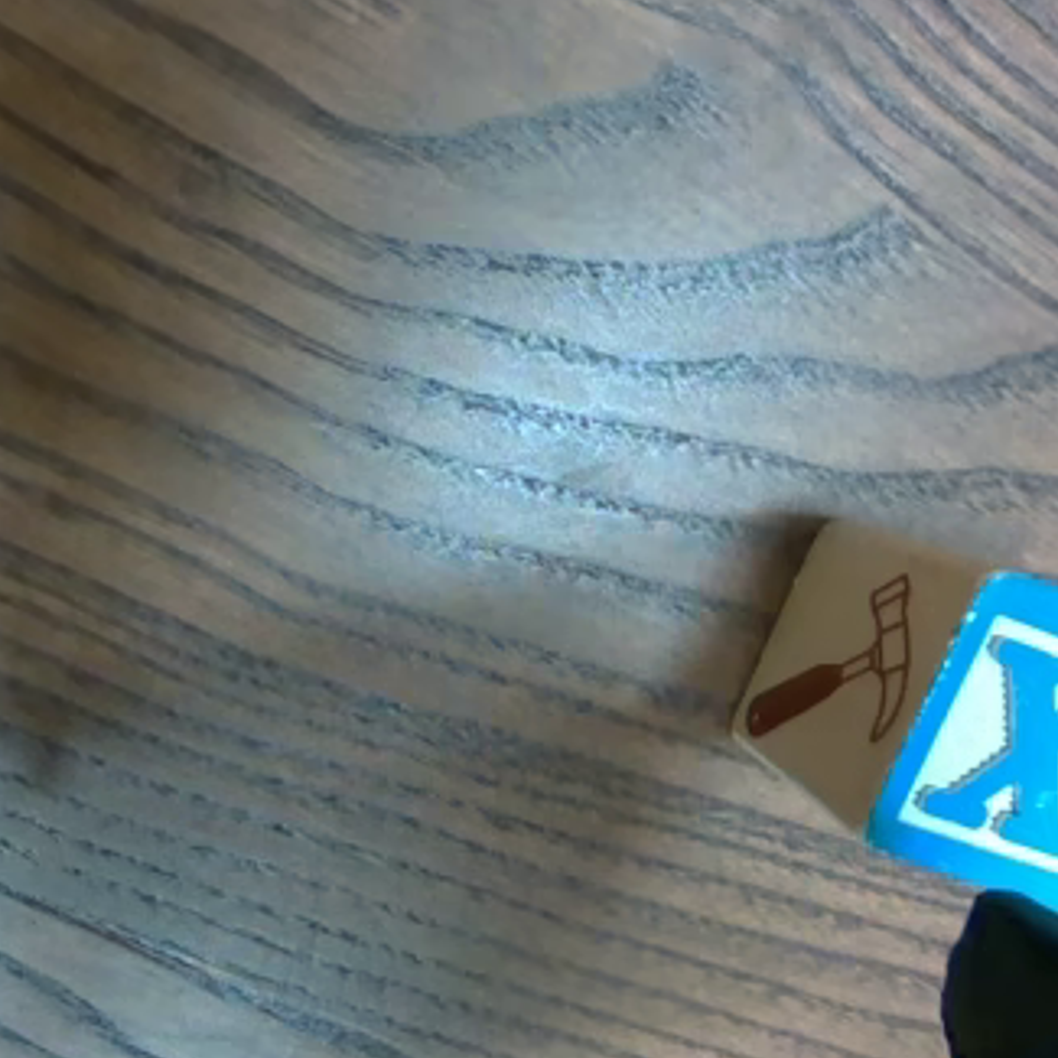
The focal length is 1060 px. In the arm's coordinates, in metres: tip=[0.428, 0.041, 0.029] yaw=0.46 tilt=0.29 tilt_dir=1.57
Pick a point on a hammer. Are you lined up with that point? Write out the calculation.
Hammer: pixel (795, 698)
Going straight down, the gripper lands at: (343, 791)
Error right in the image ≈ 0.052 m
Error up in the image ≈ 0.014 m
Image right, in the arm's axes = (cos(yaw), sin(yaw)) = (cos(0.46), sin(0.46)) = (0.896, 0.444)
Image up, in the arm's axes = (-sin(yaw), cos(yaw)) = (-0.444, 0.896)
Move = error right · image right + error up · image up = 0.052 · (0.896, 0.444) + 0.014 · (-0.444, 0.896) = (0.040, 0.036) m
Target = tip + move = (0.428, 0.041) + (0.040, 0.036) = (0.468, 0.077) m
Distance to move = √(0.040² + 0.036²) = 0.054 m
Lined up (within 0.02 m)? 0.054 ≥ 0.02, so no
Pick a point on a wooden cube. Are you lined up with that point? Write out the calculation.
Wooden cube: pixel (968, 704)
Going straight down, the gripper lands at: (343, 791)
Error right in the image ≈ 0.060 m
Error up in the image ≈ 0.019 m
Image right, in the arm's axes = (cos(yaw), sin(yaw)) = (cos(0.46), sin(0.46)) = (0.896, 0.444)
Image up, in the arm's axes = (-sin(yaw), cos(yaw)) = (-0.444, 0.896)
Move = error right · image right + error up · image up = 0.060 · (0.896, 0.444) + 0.019 · (-0.444, 0.896) = (0.045, 0.044) m
Target = tip + move = (0.428, 0.041) + (0.045, 0.044) = (0.473, 0.085) m
Distance to move = √(0.045² + 0.044²) = 0.063 m
Lined up (within 0.02 m)? 0.063 ≥ 0.02, so no
